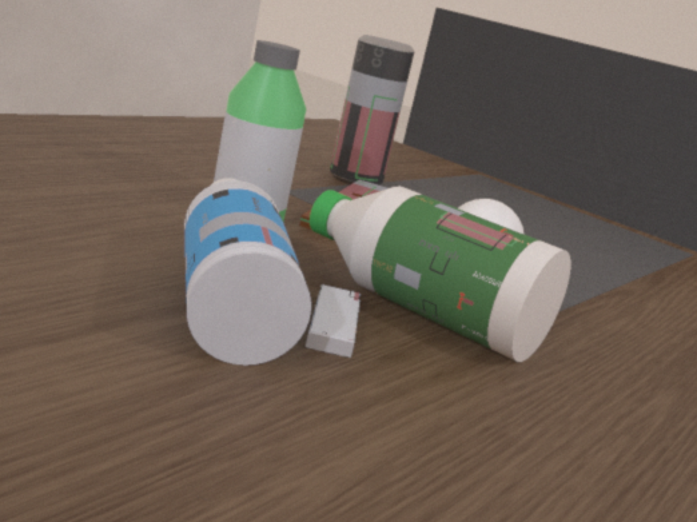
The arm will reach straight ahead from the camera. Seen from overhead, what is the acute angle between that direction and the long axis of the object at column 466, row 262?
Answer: Around 58°.
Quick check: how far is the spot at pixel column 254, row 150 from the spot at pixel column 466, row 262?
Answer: Around 7.1 inches.
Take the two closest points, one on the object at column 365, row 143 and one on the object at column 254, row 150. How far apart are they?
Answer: Around 6.0 inches.
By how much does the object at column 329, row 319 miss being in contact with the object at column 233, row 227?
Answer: Around 0.5 inches.
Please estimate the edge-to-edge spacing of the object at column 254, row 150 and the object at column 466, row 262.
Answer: Around 1.9 inches.
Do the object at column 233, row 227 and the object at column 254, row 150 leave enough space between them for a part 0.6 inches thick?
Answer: Yes.
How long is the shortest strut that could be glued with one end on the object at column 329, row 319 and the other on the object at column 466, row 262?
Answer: Around 0.5 inches.
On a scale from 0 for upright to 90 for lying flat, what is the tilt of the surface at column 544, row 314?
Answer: Around 0°.
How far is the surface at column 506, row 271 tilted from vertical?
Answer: Around 36°.
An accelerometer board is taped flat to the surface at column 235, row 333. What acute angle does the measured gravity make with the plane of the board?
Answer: Around 0°.
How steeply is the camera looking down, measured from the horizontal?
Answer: Around 19°.
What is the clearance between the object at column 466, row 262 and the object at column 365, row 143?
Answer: Around 8.1 inches.
